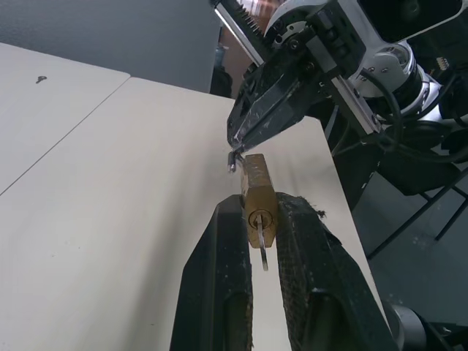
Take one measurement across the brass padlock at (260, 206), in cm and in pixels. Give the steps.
True size: about 3.5 cm
Edge pixels: (255, 154), (264, 247)
Size in pixels = sqrt((264 - 255)^2 + (247 - 154)^2) = 93 px
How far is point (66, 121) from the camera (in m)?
0.401
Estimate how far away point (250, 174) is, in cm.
10.0
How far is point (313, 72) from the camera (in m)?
0.143
